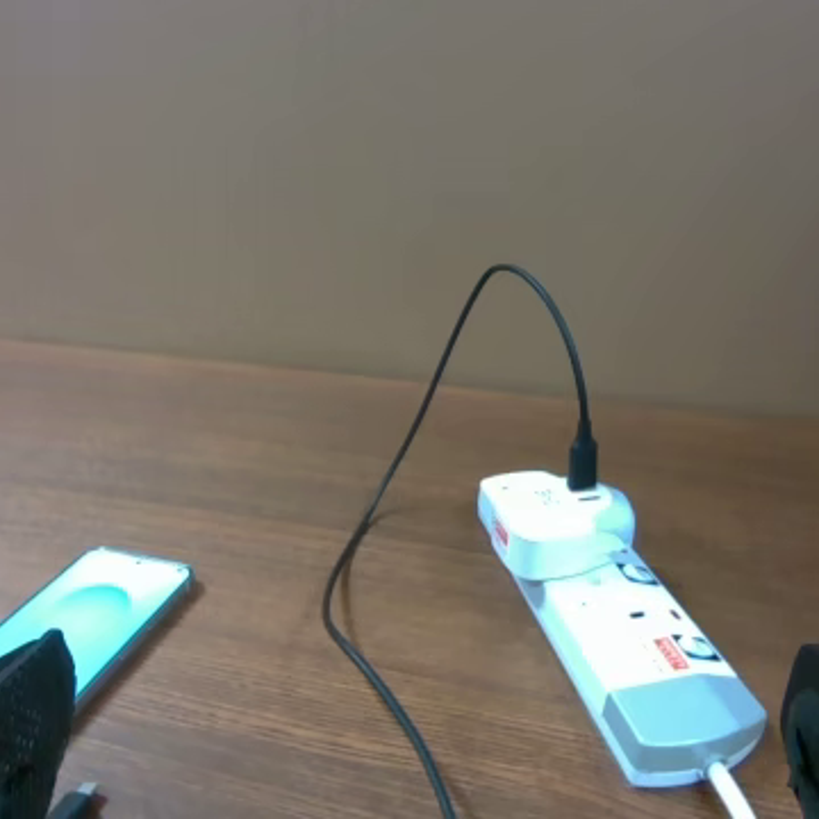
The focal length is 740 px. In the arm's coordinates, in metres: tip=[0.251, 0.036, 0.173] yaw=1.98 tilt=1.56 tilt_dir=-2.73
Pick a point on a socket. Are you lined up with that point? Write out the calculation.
Socket: pixel (633, 615)
Spot straight below the gripper: below the picture
Offset right in the picture ≈ 0.099 m
Offset up in the picture ≈ 0.199 m
Picture right, in the arm's axes = (cos(yaw), sin(yaw)) = (cos(1.98), sin(1.98)) = (-0.398, 0.917)
Picture up, in the arm's axes = (-sin(yaw), cos(yaw)) = (-0.917, -0.398)
Move = offset right × picture right + offset up × picture up = 0.099 × (-0.398, 0.917) + 0.199 × (-0.917, -0.398) = (-0.222, 0.012) m
New position = tip + move = (0.251, 0.036) + (-0.222, 0.012) = (0.029, 0.048) m
Length of the move = √((-0.222)² + 0.012²) = 0.222 m
Lined up (within 0.02 m)? 0.222 ≥ 0.02, so no
